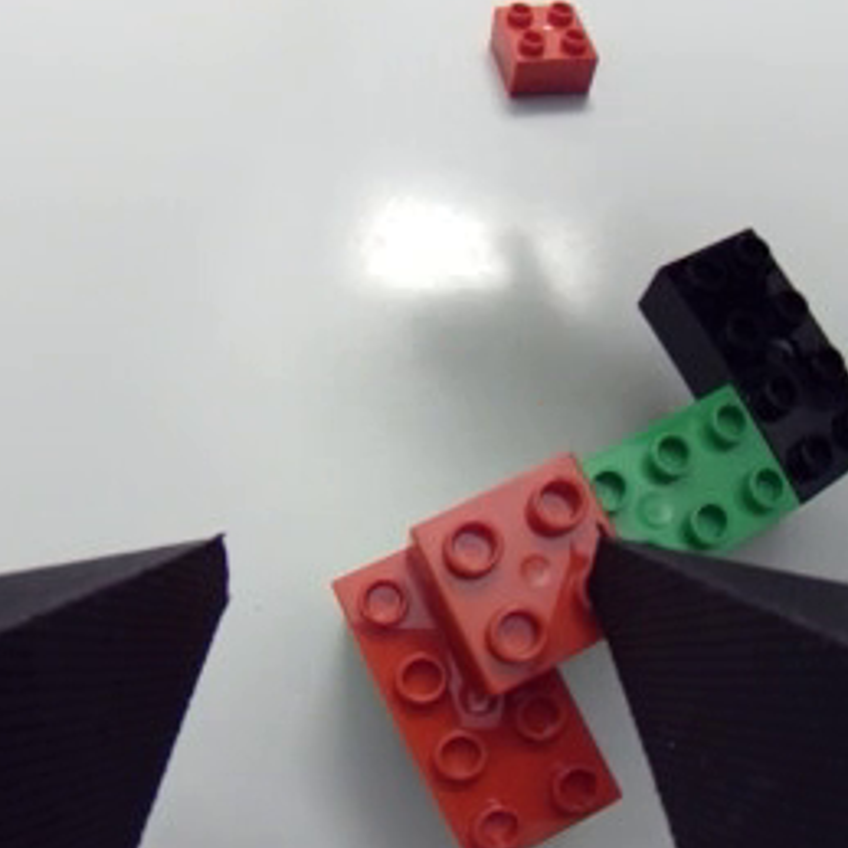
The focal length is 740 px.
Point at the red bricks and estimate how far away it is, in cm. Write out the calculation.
Pixel: (489, 663)
Edges: (443, 618), (610, 535)
Size in pixels = √((610 − 443)² + (618 − 535)²) = 186 px
Actual size ≈ 3.1 cm
Depth = focal length × actual size ÷ size in pixels = 740 × 3.1 ÷ 186 = 12.3 cm
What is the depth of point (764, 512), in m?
0.14
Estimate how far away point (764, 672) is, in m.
0.07
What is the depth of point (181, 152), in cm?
24.4
